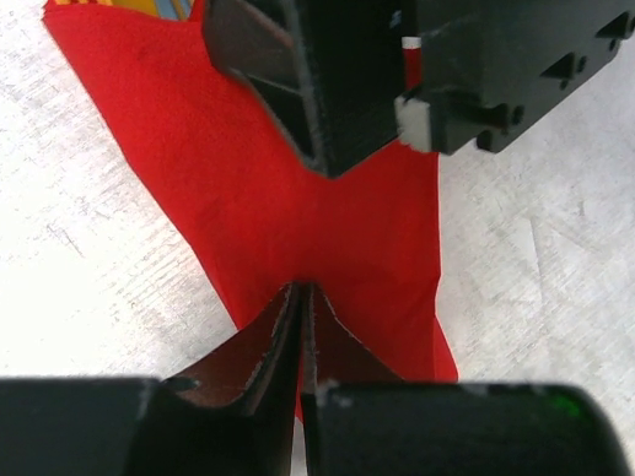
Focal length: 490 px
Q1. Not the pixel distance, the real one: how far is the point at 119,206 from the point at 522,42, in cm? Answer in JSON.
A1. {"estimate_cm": 13.0}

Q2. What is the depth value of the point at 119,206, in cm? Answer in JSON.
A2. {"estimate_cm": 15.7}

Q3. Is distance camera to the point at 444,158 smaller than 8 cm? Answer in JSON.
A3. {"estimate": false}

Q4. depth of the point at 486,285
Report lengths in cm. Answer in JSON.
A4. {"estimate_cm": 17.3}

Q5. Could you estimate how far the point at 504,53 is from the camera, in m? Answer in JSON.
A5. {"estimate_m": 0.065}

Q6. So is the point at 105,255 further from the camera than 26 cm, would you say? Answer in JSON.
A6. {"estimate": false}

